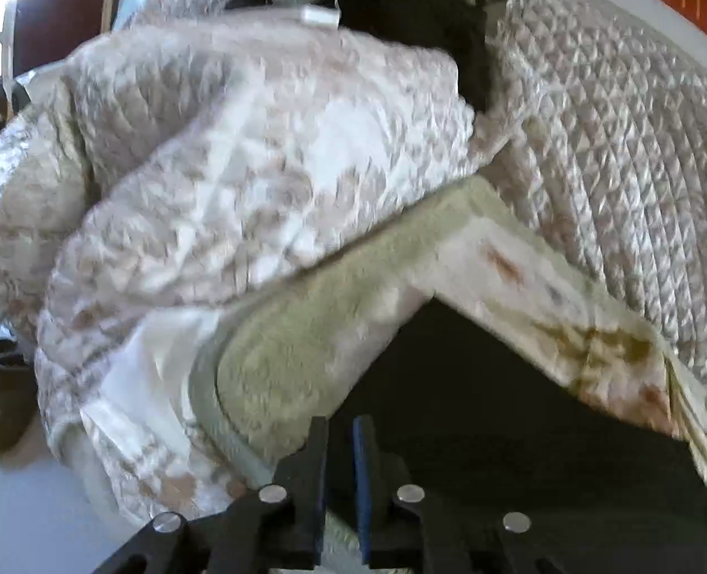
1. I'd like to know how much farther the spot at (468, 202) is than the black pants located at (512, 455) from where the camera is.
The spot at (468, 202) is farther by 23.6 centimetres.
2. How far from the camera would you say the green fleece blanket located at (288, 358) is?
Depth: 17.5 centimetres.
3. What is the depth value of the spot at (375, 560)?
It's 5.7 centimetres away.
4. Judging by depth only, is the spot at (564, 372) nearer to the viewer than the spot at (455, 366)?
No
